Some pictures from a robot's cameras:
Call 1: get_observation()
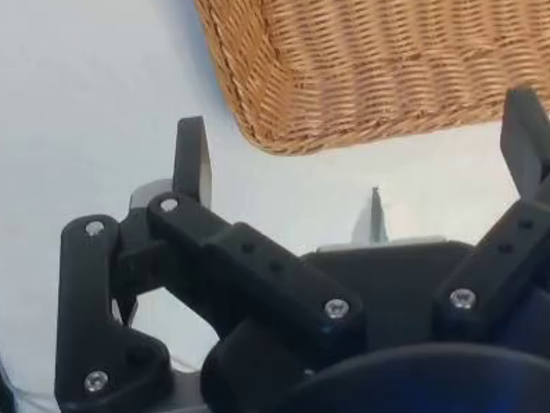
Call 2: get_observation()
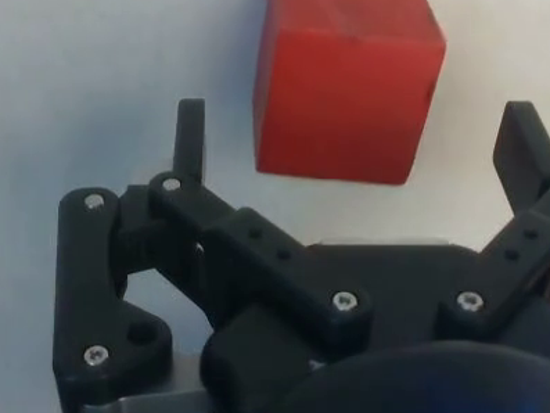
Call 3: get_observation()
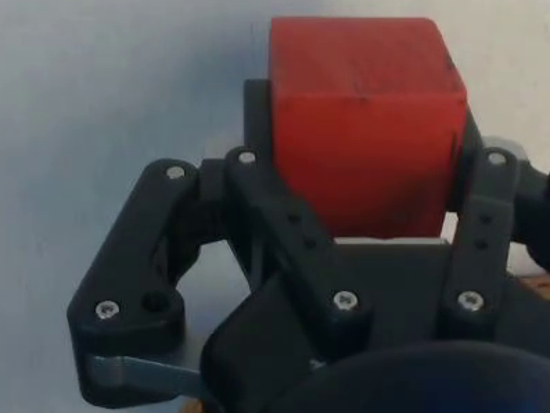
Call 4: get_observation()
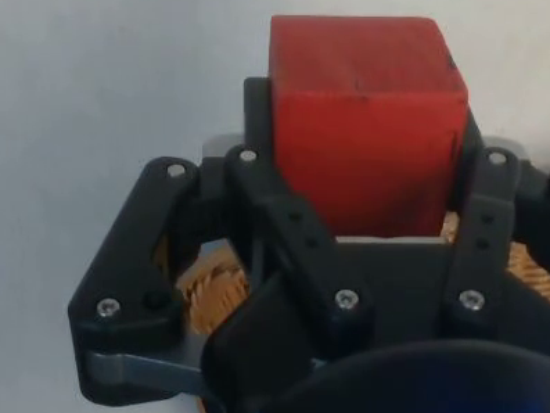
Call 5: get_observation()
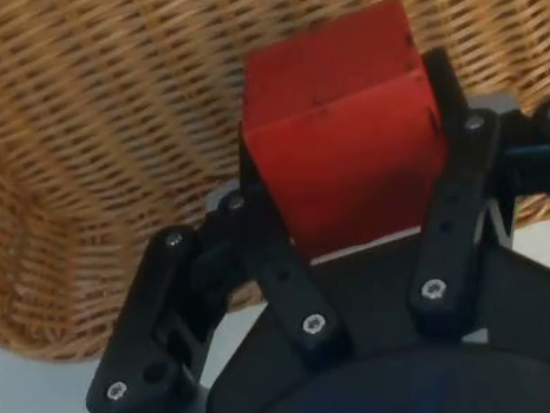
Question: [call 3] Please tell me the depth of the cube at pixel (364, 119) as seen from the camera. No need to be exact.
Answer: Approx. 19 cm.

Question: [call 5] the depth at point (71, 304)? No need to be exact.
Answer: Approx. 36 cm.

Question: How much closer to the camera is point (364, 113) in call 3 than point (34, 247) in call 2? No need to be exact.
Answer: 15 cm.

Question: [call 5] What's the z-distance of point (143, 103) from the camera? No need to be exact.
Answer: Approx. 33 cm.

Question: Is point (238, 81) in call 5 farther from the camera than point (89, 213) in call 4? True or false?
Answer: False.

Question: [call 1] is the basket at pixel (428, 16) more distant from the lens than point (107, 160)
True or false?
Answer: False.

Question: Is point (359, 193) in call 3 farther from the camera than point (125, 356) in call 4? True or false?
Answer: True.

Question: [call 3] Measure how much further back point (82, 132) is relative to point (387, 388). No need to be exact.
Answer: Approx. 21 cm.

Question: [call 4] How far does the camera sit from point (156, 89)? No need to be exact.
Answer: Approx. 40 cm.

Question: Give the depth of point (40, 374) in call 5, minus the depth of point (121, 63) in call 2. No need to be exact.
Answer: 15 cm.

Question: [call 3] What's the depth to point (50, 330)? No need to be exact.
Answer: Approx. 39 cm.

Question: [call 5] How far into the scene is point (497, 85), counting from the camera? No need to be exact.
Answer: Approx. 33 cm.

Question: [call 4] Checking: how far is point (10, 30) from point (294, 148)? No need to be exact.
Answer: Approx. 24 cm.

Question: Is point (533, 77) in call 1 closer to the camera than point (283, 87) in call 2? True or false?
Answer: False.

